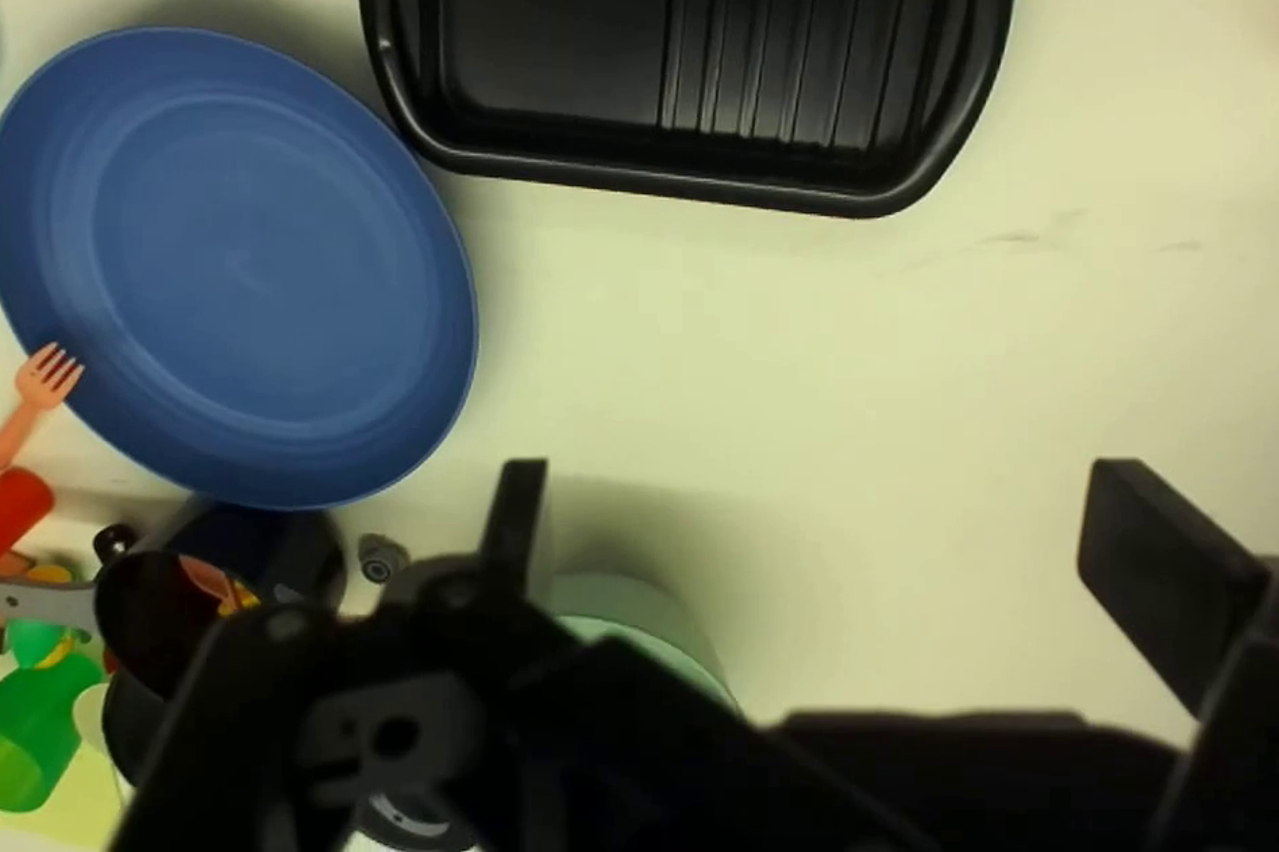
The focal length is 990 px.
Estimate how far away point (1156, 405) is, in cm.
46.8
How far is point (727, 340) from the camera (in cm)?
48.6
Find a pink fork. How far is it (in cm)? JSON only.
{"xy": [50, 374], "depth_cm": 51.5}
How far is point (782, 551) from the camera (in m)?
0.54
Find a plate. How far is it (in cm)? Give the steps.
Location: (223, 242)
Endpoints: (59, 57), (400, 477)
Span in the image = √((400 − 59)² + (477 − 57)²) = 541 px
Physical span ≈ 25.0 cm
Distance from the camera = focal length × physical span ÷ span in the image = 990 × 25.0 ÷ 541 = 45.7 cm
